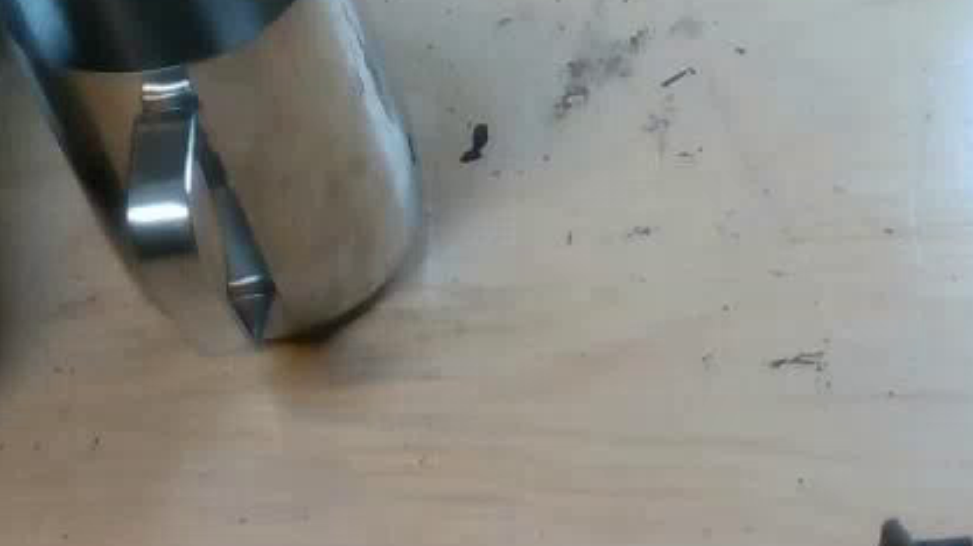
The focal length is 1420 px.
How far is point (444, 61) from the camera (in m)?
0.395
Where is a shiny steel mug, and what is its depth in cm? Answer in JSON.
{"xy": [173, 1], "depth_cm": 34.0}
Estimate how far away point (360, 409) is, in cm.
33.6
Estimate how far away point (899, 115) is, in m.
0.361
